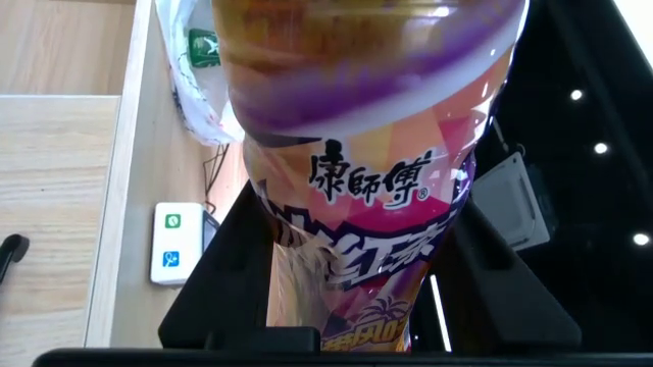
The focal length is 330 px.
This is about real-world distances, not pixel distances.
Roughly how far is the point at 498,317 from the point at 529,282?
0.01 metres

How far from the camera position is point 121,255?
1.048 feet

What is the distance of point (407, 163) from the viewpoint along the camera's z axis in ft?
0.22

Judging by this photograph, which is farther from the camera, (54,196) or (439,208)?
(54,196)

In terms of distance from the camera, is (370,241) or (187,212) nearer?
(370,241)

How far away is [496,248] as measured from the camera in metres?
0.08

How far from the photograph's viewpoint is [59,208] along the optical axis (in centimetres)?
32.2

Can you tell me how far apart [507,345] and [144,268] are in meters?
0.39

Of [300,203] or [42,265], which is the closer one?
[300,203]

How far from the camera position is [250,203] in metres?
0.10

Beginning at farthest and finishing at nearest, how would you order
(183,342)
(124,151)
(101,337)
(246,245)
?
(124,151) > (101,337) > (246,245) > (183,342)

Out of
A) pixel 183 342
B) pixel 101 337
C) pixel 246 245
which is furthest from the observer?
pixel 101 337

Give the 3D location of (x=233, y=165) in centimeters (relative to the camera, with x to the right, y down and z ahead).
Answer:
(-25.3, -4.5, 91.5)

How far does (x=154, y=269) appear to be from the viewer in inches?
14.91

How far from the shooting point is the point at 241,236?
0.09 m

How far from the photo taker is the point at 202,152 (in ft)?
2.60

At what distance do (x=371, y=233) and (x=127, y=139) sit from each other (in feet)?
1.21

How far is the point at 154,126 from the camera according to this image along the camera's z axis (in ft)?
1.44

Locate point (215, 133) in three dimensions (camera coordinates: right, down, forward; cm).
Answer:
(-20.2, -9.0, 61.4)

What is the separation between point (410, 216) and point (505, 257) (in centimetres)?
2.8

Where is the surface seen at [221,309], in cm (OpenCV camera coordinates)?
(-2.2, 2.7, 7.1)

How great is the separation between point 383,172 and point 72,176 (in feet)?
1.24

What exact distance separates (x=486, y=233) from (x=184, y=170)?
1.900 feet
